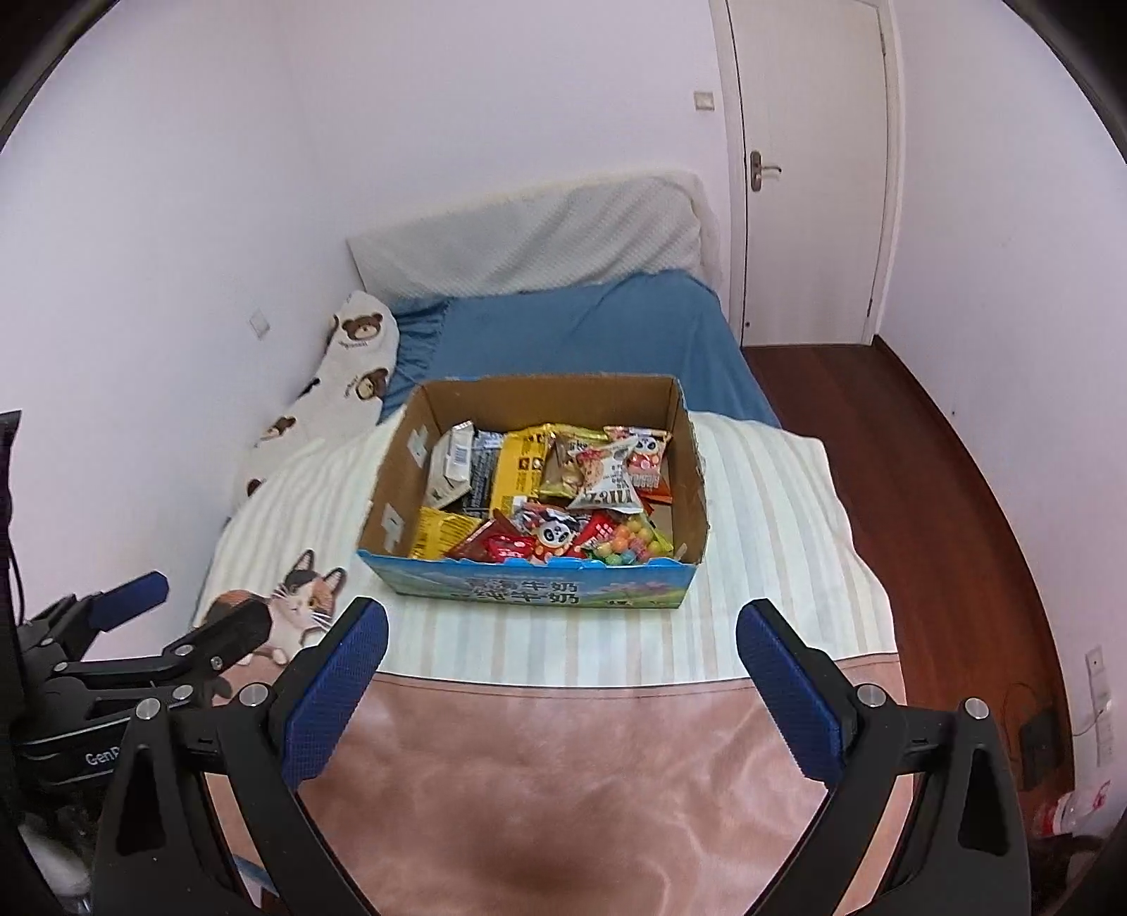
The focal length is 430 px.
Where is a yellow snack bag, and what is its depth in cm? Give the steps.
Position in the image: (526, 447)
Edge pixels: (497, 463), (542, 473)
Span in the image = sqrt((542 - 497)**2 + (473 - 463)**2) = 46 px
True span ~ 5.6 cm
Distance = focal length * true span / span in the image = 430 * 5.6 / 46 = 52.3 cm
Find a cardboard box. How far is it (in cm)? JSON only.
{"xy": [499, 402], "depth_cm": 53.4}
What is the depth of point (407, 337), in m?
1.571
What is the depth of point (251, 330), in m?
1.065
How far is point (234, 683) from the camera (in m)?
0.371
